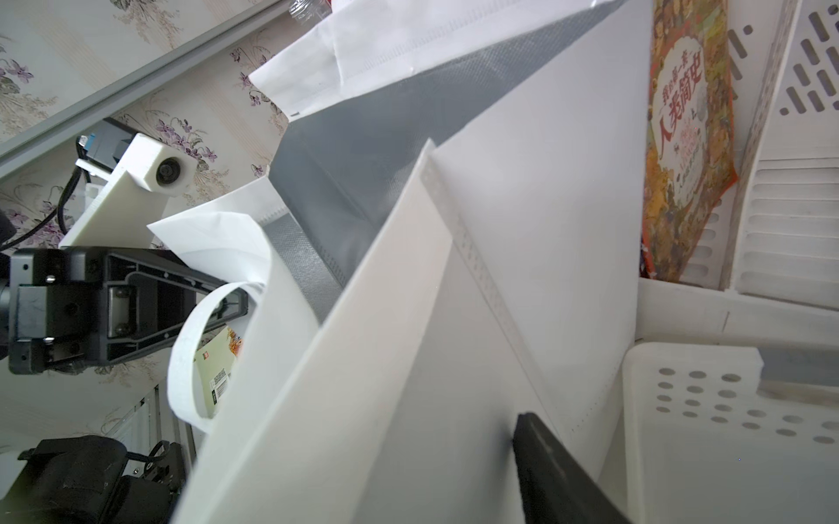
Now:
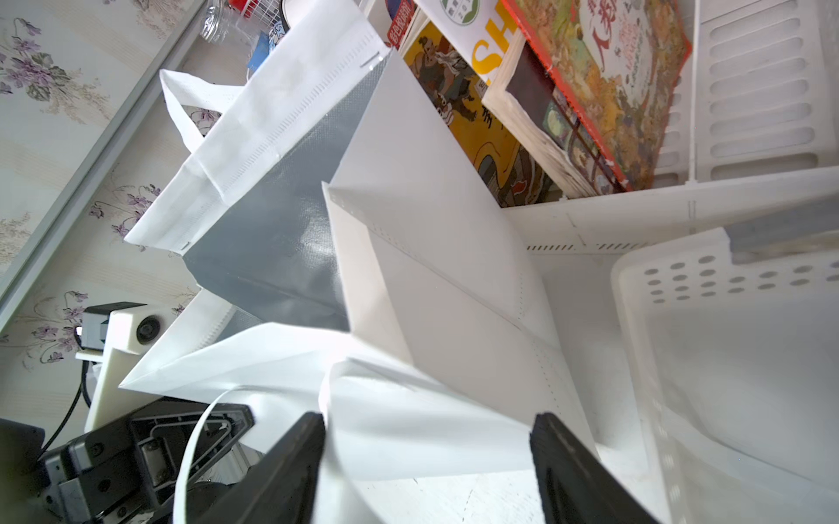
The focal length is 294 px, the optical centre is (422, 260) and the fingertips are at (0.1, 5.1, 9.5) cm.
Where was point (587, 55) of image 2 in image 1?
[650, 137]
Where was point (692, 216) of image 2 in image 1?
[721, 328]
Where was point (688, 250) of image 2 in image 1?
[715, 361]
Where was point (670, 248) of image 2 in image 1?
[696, 352]
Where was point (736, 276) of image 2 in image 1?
[756, 408]
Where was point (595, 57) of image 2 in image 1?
[657, 143]
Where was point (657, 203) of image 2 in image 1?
[689, 302]
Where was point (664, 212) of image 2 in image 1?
[694, 315]
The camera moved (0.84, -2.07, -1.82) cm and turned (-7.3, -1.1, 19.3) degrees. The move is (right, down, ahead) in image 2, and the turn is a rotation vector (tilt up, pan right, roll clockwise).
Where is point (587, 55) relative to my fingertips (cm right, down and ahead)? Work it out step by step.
In image 1: (650, 137)
Lens distortion: small, but non-square pixels can throw off triangulation
Depth by eye ~ 21.2 cm
Right of the camera ~ 11.9 cm
Down from the camera ~ -13.8 cm
Offset = (right, down, depth) - fingertips = (11.9, -13.8, 21.2) - (0.1, 5.1, 9.5) = (11.8, -18.9, 11.7) cm
If I closed now, would that point be between the fingertips? no
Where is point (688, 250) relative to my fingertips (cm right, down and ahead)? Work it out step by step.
In image 1: (715, 361)
Lens distortion: small
Corrected for the turn = (715, 361) rotated by (7.3, 1.1, -19.3) degrees = (733, 220)
Shift in x = 733 - 688 = 45 px
Pixels from centre = 733 - 422 = 311 px
Depth = (focal length * move right - pixels from centre * move ahead) / shift = (294 * 0.84 - 311 * (-1.82)) / 45 = (246.96 - (-566.02)) / 45 = 812.98 / 45 = 18.1 cm
Right of the camera = (x - centre x) * depth / focal length = (688 - 422) * 18.1 / 294 = 16.4 cm
Down from the camera = (y - centre y) * depth / focal length = (250 - 260) * 18.1 / 294 = -0.6 cm
Offset = (right, down, depth) - fingertips = (16.4, -0.6, 18.1) - (0.1, 5.1, 9.5) = (16.3, -5.7, 8.6) cm
If I closed now, would that point be between the fingertips? no
